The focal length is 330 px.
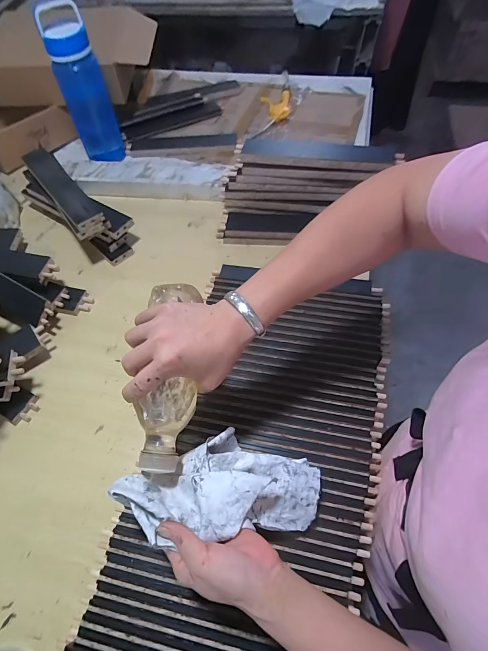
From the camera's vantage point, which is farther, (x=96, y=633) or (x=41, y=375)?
(x=41, y=375)

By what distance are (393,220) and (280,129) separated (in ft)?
2.641

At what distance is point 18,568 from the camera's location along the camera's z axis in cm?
37.7

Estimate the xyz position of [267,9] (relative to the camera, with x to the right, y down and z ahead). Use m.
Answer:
(0.073, -1.191, 1.523)

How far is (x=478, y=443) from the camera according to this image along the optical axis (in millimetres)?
244

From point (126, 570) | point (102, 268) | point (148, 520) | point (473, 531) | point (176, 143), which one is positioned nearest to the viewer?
point (473, 531)

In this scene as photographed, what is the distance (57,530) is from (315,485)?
1.219ft

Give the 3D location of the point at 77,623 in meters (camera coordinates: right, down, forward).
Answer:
(-0.196, 0.350, 0.314)

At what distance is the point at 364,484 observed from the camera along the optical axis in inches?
15.82

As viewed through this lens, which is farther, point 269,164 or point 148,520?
point 269,164

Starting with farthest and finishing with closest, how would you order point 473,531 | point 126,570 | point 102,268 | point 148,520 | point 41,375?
point 102,268, point 41,375, point 126,570, point 148,520, point 473,531

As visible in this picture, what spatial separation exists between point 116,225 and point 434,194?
606mm

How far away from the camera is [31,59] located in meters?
1.119

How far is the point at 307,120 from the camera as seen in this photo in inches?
40.90

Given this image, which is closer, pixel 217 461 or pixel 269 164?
pixel 217 461

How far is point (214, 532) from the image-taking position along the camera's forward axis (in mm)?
291

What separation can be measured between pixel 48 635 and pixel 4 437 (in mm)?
294

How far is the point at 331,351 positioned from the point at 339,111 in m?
0.853

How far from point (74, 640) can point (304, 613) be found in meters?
0.270

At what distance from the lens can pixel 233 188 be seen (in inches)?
29.51

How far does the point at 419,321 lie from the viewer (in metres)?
1.549

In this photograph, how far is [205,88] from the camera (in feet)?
3.736

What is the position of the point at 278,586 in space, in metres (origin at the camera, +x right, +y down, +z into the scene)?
(0.029, 0.231, 0.253)
